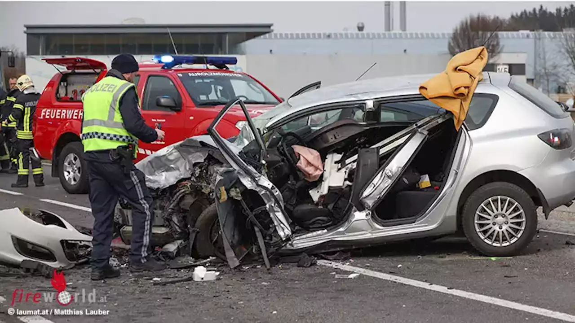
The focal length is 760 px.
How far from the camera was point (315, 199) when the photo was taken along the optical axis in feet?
22.6

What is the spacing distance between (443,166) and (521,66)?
183 ft

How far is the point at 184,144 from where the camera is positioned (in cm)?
694

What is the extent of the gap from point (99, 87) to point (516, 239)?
149 inches

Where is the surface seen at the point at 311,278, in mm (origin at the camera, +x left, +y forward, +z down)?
(-192, 6191, 959)

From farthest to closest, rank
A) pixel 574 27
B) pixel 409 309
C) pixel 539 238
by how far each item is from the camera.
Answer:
1. pixel 574 27
2. pixel 539 238
3. pixel 409 309

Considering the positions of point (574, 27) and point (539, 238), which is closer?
point (539, 238)

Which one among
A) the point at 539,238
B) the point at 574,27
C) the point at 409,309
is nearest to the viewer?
the point at 409,309

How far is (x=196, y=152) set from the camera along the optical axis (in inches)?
272

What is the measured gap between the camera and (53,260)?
6.49 m

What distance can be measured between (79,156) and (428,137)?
6311 mm

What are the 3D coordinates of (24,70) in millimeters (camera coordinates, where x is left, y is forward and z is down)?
(17353, 49969, -5992)

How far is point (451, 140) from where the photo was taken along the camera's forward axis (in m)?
6.93

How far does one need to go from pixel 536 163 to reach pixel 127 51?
48.4m

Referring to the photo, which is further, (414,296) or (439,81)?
(439,81)

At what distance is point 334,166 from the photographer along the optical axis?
22.8 feet

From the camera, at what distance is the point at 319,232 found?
6.64 metres

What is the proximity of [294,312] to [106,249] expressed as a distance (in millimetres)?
1850

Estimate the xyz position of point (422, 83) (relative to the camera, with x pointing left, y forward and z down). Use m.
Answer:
(-1.21, 6.84, -0.71)

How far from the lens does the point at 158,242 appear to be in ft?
22.5

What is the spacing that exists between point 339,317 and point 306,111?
2.28 metres

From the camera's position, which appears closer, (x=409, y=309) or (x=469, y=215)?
(x=409, y=309)

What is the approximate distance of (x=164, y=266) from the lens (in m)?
6.54
